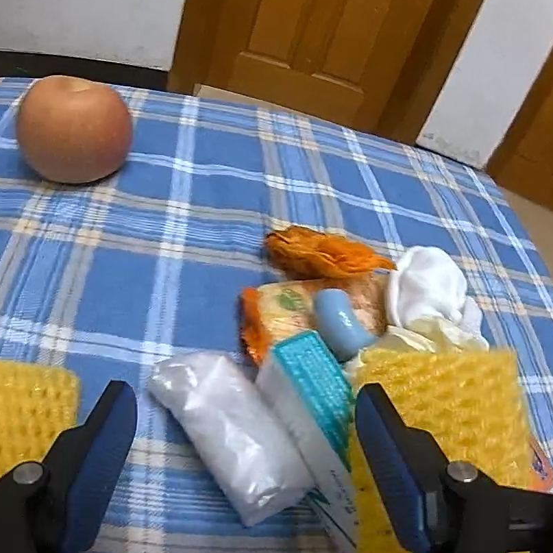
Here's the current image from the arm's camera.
(1) How wide is the white plastic packet seen at [240, 441], so I know how far to open the claw?
Solution: 3.1cm
(2) How far into the scene is the white plastic packet seen at [240, 441], counting from the camera?
Solution: 14.0cm
